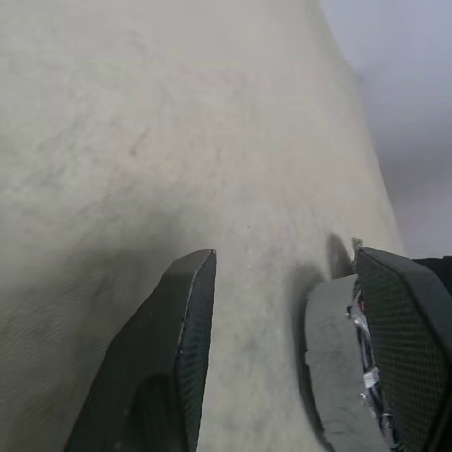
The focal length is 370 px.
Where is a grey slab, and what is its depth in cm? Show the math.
Pixel: (334, 366)
Edge pixels: (309, 374), (362, 364)
Size in the image = sqrt((362 - 309)^2 + (374 - 364)^2) = 54 px
True size: about 2.4 cm
Distance from the camera = focal length * true size / size in the image = 370 * 2.4 / 54 = 16.4 cm
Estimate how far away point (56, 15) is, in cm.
10.8
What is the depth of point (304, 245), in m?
0.219
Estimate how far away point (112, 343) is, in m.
0.064
